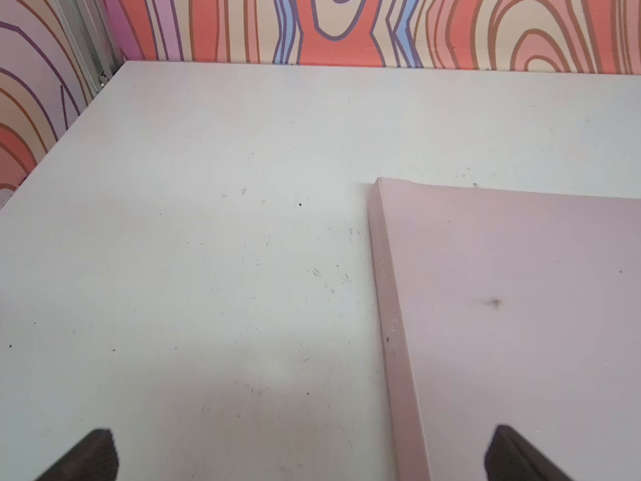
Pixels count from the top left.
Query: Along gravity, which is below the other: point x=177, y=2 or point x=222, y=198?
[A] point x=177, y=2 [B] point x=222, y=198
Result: [B] point x=222, y=198
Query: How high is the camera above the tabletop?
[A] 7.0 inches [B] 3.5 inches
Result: [A] 7.0 inches
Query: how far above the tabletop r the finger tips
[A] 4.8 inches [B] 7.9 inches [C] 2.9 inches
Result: [C] 2.9 inches
